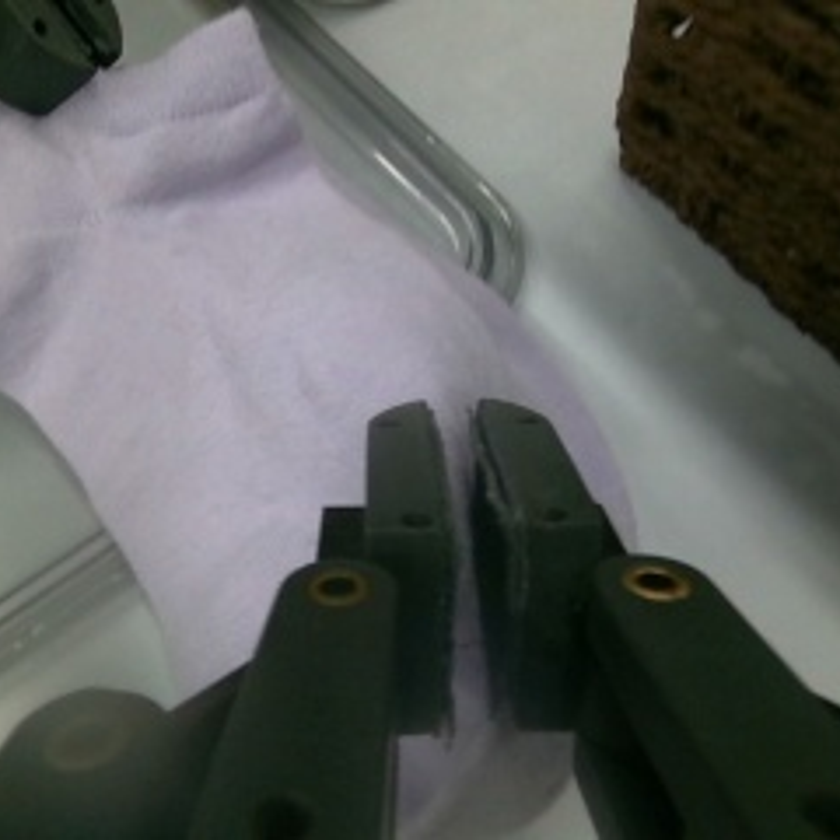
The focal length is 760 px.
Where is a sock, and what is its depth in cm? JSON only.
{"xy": [124, 260], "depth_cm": 13.3}
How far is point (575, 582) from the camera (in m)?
0.07
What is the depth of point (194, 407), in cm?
11.2
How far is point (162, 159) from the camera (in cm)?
13.0
